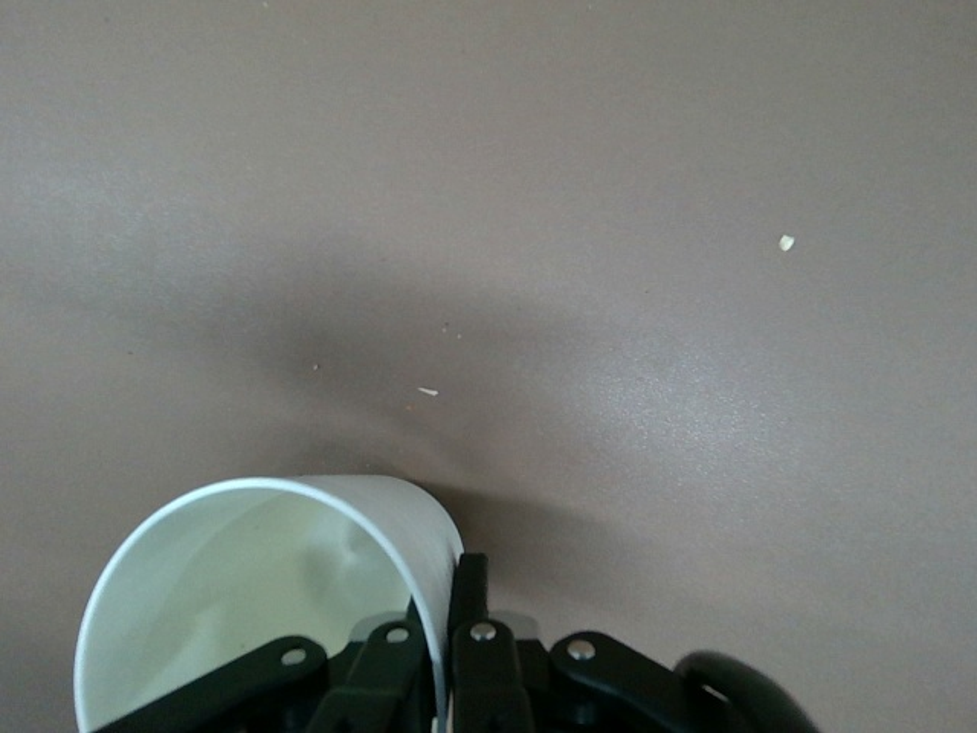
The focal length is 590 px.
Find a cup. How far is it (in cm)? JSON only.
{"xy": [246, 564], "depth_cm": 16.0}
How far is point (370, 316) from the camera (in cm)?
19.5
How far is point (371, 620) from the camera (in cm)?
18.9
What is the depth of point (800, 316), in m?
0.19
